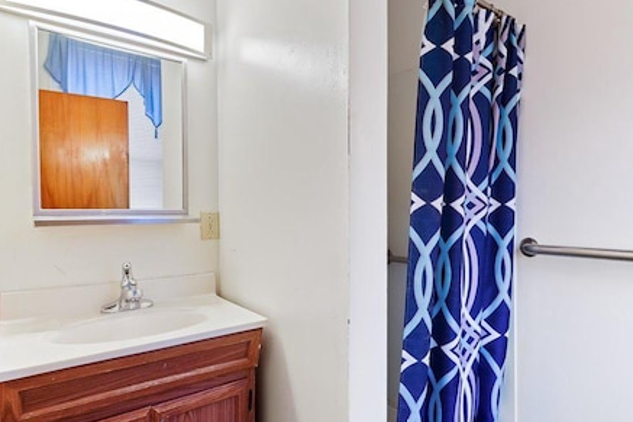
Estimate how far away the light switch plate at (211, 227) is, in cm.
149.5
